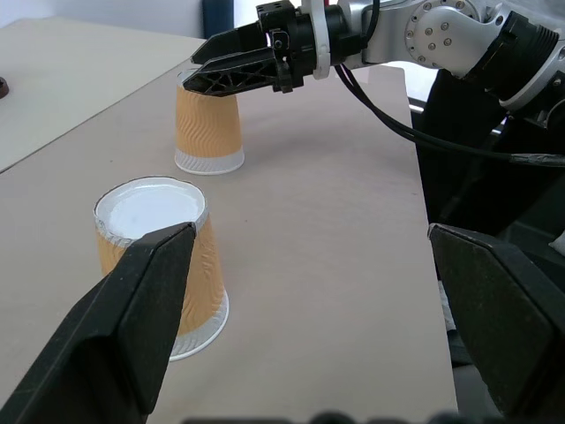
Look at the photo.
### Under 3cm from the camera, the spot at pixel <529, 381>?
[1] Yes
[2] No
[2]

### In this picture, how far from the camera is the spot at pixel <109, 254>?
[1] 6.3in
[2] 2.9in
[1]

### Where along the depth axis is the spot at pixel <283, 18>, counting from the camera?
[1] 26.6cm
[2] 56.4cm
[1]

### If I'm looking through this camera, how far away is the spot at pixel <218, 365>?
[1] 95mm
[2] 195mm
[2]

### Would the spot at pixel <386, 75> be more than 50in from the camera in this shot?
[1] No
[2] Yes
[1]

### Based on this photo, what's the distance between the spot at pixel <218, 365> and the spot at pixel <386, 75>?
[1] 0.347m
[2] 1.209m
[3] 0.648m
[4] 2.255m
[3]

